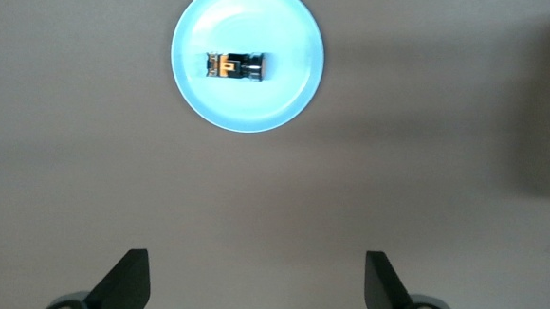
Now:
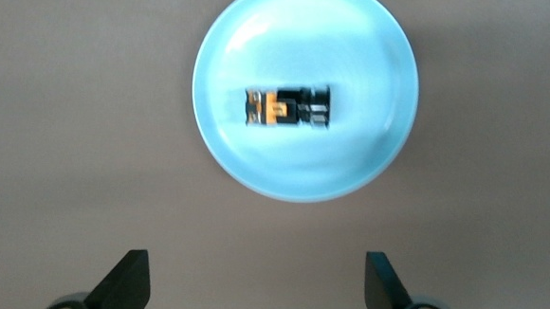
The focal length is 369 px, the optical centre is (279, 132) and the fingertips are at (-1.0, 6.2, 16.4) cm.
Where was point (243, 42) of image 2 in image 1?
[207, 20]
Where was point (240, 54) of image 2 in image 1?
[205, 28]
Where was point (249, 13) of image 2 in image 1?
[213, 1]
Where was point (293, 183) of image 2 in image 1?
[237, 119]
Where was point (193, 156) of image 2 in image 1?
[170, 99]
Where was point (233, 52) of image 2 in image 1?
[201, 27]
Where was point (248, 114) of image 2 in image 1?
[208, 69]
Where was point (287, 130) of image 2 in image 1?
[234, 81]
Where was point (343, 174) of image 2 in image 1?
[271, 114]
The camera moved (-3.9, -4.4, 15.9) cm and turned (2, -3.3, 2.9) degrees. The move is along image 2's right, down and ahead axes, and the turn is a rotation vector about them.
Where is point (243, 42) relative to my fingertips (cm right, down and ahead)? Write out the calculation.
In image 1: (207, 20)
Lens distortion: small
With the camera's turn undone = (207, 20) rotated by (-2, 3.3, -2.9) degrees = (224, 38)
Parallax in x = 224 - 243 = -19 px
Pixels from centre = 224 - 279 = -55 px
Depth = (focal length × move right - pixels from centre × move ahead) / parallax = (369 × (-3.9) - (-55) × 15.9) / (-19) = (-1439.1 - (-874.5)) / (-19) = -564.6 / (-19) = 29.7 cm
Right of the camera ≈ -3.0 cm
Down from the camera ≈ -7.4 cm
Offset = (right, down, depth) - fingertips = (-3.0, -7.4, 29.7) - (-1.0, 6.2, 16.4) = (-2.0, -13.6, 13.3) cm
If I closed now, would that point be between the fingertips? no
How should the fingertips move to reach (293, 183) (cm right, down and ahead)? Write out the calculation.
In image 1: (237, 119)
Lens distortion: small
With the camera's turn undone = (237, 119) rotated by (-2, 3.3, -2.9) degrees = (258, 134)
Parallax in y = 134 - 183 = -49 px
Pixels from centre = 134 - 132 = 2 px
Depth = (focal length × move down - pixels from centre × move ahead) / parallax = (369 × (-4.4) - 2 × 15.9) / (-49) = (-1623.6 - 31.8) / (-49) = -1655.4 / (-49) = 33.8 cm
Right of the camera = (x - centre x) × depth / focal length = (293 - 279) × 33.8 / 369 = 1.3 cm
Down from the camera = (y - centre y) × depth / focal length = (183 - 132) × 33.8 / 369 = 4.7 cm
Offset = (right, down, depth) - fingertips = (1.3, 4.7, 33.8) - (-1.0, 6.2, 16.4) = (2.3, -1.5, 17.4) cm
If I closed now, would that point be between the fingertips? no
